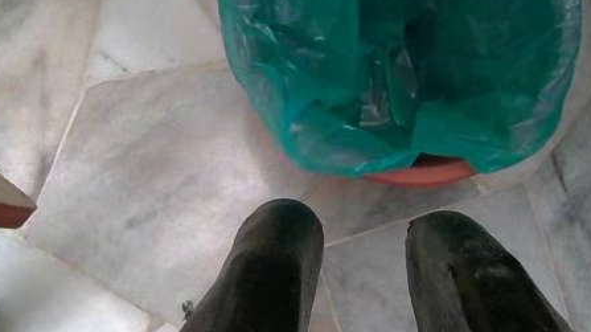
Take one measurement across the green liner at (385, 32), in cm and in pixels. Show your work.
Actual size ≈ 27.4 cm
Opposite edges: (221, 32), (581, 32)
Apparent size = 581 - 221 = 360 px
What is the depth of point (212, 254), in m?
0.64
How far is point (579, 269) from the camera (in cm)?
68.7
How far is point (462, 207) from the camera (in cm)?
67.1
